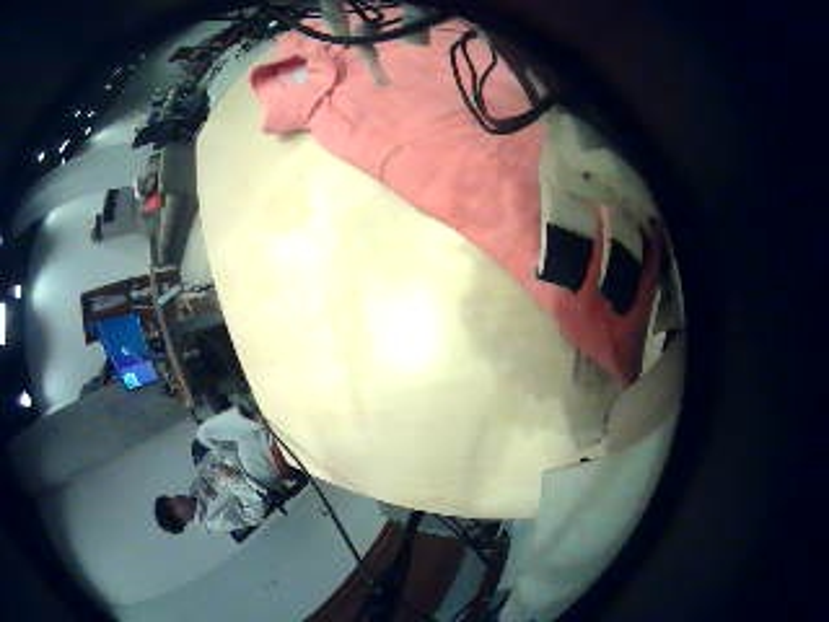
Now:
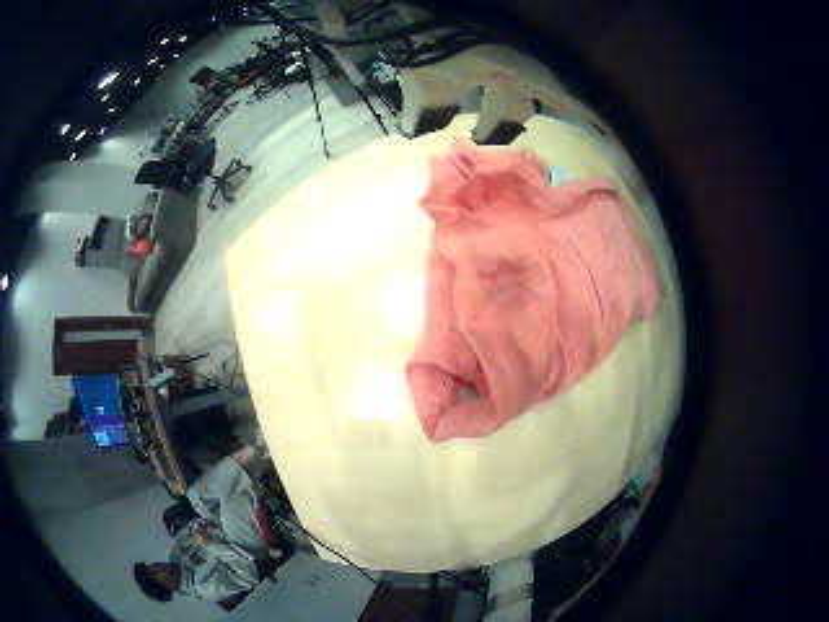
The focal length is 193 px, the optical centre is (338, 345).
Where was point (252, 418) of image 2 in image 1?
hidden
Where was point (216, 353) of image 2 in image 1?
hidden
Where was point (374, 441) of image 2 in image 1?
[290, 221]
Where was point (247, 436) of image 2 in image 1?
hidden
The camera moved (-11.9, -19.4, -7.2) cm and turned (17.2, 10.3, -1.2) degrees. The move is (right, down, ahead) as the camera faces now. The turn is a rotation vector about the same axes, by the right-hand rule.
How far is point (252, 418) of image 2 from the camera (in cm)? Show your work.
In image 1: hidden, so can't triangulate
Estimated depth ≈ 142.9 cm
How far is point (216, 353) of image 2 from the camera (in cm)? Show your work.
In image 1: hidden, so can't triangulate
Estimated depth ≈ 165.9 cm
